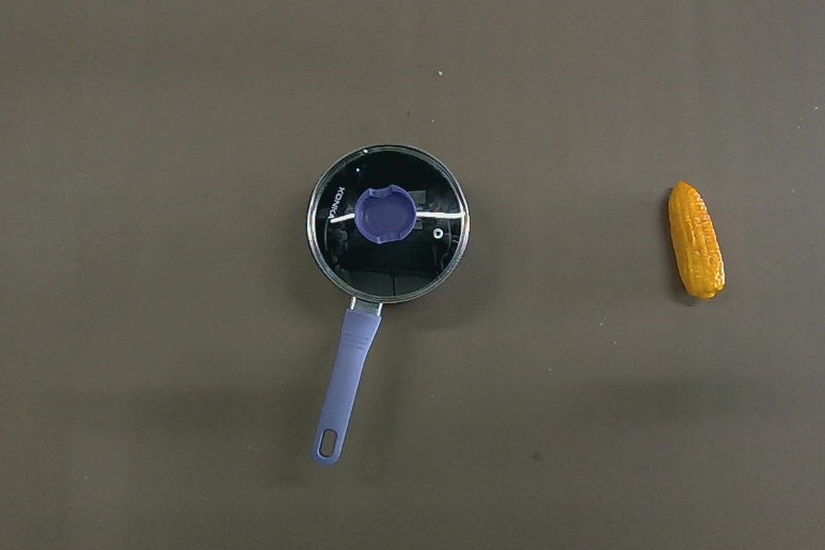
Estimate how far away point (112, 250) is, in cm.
85.7
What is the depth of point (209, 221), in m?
0.864
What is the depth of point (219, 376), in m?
0.847
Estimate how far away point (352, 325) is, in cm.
77.1
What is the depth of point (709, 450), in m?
0.838
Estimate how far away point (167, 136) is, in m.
0.878
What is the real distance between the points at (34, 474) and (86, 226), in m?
0.286
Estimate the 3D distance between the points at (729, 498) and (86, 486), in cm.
72.8
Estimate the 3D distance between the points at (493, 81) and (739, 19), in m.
0.308
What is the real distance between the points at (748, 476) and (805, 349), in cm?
16.0
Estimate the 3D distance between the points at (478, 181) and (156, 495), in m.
0.520
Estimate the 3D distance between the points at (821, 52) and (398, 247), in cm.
56.6
